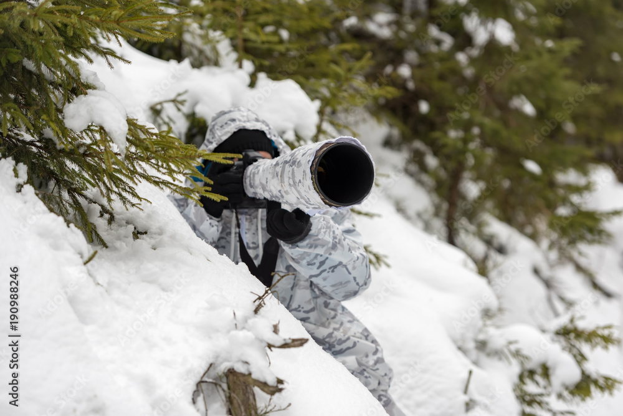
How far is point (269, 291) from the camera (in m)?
5.998
